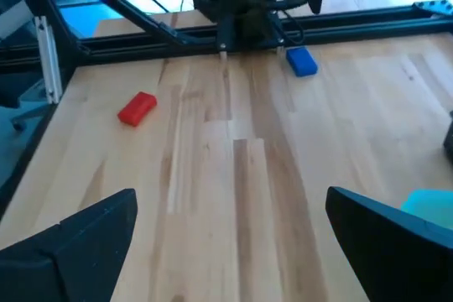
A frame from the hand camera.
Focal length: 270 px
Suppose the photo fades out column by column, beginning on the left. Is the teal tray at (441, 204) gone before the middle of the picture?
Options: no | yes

no

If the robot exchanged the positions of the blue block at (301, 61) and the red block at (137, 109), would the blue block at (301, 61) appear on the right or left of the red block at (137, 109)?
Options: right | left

left

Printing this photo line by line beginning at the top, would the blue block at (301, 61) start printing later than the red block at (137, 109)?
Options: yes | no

no

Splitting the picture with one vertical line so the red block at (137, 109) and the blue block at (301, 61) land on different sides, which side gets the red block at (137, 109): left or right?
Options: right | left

left

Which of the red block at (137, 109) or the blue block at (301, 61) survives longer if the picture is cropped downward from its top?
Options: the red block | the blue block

the red block

